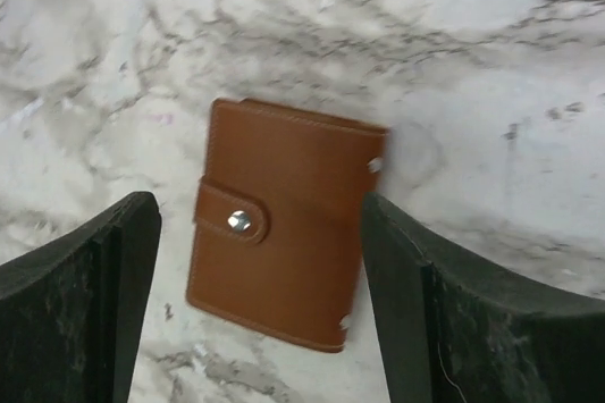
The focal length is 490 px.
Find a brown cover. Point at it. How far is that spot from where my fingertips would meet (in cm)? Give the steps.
Where the fingertips would meet: at (256, 202), depth: about 14.9 cm
Brown cover: at (293, 162), depth: about 21.4 cm
Ahead = object depth - fingertip depth = 21.4 - 14.9 = 6.5 cm
Right of the fingertips: about 1.4 cm
Down from the fingertips: about -0.9 cm
Distance = sqrt(ahead^2 + right^2 + down^2) = sqrt(6.5^2 + 1.4^2 + (-0.9)^2) = 6.7 cm
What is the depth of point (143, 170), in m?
0.267
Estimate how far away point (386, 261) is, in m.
0.112
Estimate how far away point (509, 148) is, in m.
0.197
